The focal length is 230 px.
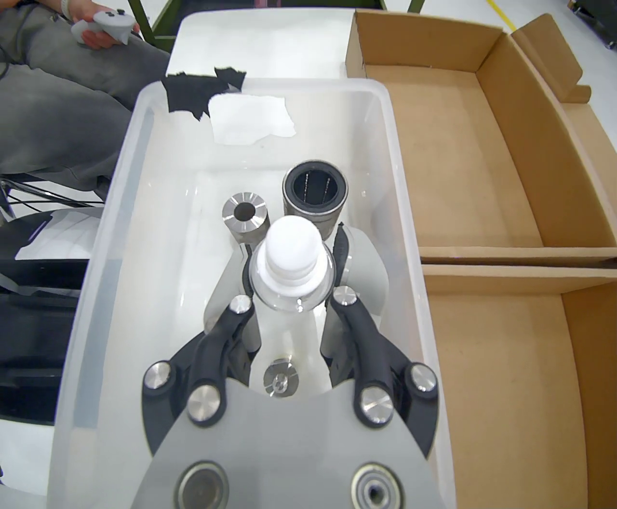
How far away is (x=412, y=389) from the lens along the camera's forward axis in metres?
0.065

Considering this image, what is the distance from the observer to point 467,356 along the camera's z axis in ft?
0.669

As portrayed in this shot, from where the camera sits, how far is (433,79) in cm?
31.9

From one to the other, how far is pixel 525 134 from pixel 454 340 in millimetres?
264

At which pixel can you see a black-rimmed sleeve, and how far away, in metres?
(315, 192), 0.201 metres

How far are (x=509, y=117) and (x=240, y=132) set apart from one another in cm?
34.0

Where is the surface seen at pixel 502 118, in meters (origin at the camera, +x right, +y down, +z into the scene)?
(0.270, -0.173, 0.288)

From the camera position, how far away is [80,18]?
0.370m

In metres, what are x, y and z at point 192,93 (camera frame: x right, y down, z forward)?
(-0.089, -0.125, 0.182)

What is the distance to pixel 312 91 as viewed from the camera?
182 mm

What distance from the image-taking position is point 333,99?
0.614 ft

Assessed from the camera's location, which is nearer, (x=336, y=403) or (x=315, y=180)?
(x=336, y=403)

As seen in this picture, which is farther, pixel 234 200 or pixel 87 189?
pixel 87 189

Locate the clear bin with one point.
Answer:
[391, 192]

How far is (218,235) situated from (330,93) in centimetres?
16.9

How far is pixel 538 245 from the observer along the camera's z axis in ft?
0.783

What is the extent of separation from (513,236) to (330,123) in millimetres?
234

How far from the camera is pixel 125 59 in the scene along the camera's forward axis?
0.440m

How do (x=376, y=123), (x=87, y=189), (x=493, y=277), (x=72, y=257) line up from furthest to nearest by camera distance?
(x=72, y=257)
(x=87, y=189)
(x=376, y=123)
(x=493, y=277)

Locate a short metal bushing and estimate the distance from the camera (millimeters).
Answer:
(246,217), 203 millimeters
